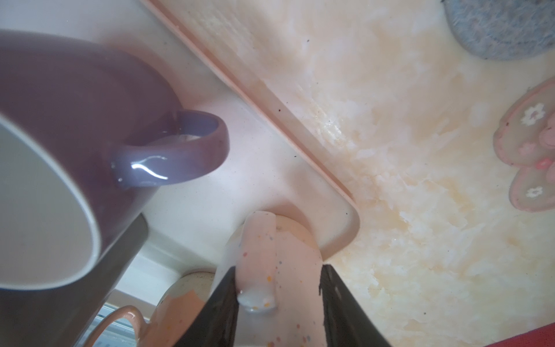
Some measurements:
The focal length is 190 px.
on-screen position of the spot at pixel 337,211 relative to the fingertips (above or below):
above
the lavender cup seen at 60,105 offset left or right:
7cm left
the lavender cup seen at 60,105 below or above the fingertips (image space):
above
